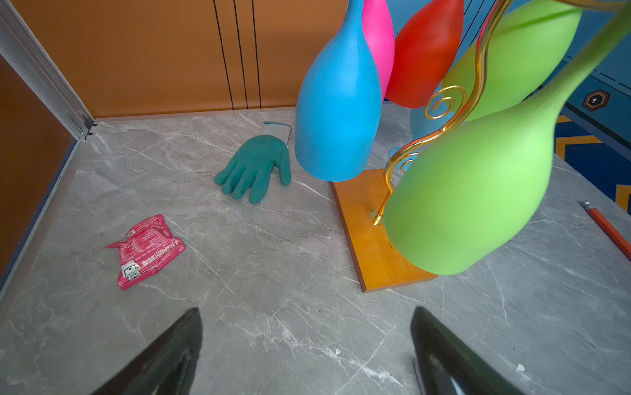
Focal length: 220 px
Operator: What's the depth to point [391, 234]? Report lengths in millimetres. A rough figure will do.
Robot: 184 millimeters
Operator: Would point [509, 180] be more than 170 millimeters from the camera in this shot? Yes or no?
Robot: No
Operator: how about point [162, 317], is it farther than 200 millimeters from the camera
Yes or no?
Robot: Yes
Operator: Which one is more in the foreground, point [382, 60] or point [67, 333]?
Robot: Point [382, 60]
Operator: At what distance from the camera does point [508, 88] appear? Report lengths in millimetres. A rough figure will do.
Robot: 230 millimeters
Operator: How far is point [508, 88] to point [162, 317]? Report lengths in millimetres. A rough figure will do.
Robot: 480 millimeters
